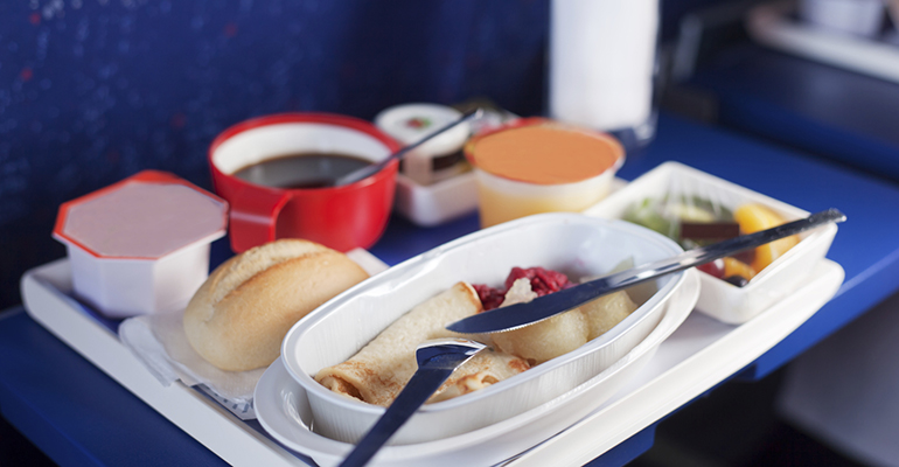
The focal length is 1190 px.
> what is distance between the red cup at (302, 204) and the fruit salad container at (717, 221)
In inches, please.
In the real scene, the red cup at (302, 204) and the fruit salad container at (717, 221) are separated by 7.4 inches, point to point.
